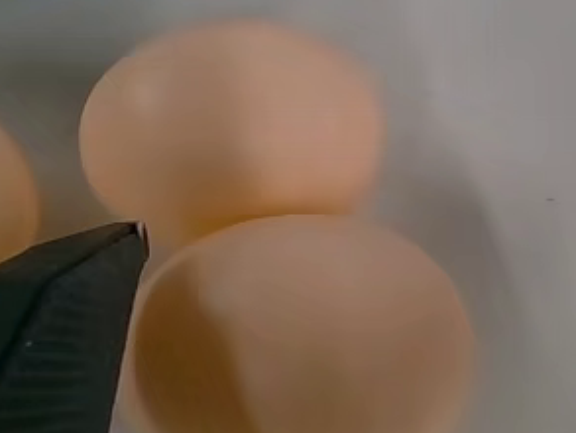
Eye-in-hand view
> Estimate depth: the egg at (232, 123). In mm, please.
125
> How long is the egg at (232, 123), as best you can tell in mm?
52
